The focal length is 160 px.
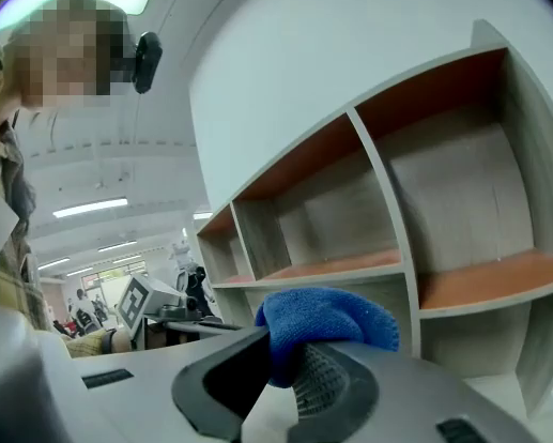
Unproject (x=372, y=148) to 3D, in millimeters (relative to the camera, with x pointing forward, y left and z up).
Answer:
(171, -113, 91)

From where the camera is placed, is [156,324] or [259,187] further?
[259,187]

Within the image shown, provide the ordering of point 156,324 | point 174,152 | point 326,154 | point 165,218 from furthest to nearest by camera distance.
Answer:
point 165,218
point 174,152
point 326,154
point 156,324

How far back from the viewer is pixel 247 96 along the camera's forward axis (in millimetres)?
519

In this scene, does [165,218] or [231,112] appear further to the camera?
[165,218]

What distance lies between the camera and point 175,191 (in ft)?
10.10

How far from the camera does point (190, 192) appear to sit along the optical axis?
337.6 centimetres

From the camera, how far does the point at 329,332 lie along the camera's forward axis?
0.233 feet

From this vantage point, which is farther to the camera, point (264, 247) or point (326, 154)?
point (264, 247)

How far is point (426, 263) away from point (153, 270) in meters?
4.96

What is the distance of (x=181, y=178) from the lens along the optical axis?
2.77m

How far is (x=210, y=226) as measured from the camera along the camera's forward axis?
1.781ft

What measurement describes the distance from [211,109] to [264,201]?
24.67 inches

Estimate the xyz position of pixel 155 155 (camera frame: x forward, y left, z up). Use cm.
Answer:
(185.1, 160.7, 92.1)

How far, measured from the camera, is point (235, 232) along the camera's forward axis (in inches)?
25.22

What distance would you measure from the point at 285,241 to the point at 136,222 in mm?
4127

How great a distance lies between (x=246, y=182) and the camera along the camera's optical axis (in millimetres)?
348

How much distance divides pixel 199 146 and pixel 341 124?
842mm

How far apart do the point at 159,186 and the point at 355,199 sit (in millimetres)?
3423

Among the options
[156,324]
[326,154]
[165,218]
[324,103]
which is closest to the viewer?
[156,324]

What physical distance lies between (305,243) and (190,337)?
335 mm

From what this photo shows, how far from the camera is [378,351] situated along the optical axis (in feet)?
0.17

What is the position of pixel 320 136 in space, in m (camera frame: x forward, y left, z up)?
(0.238, -0.067, 0.134)
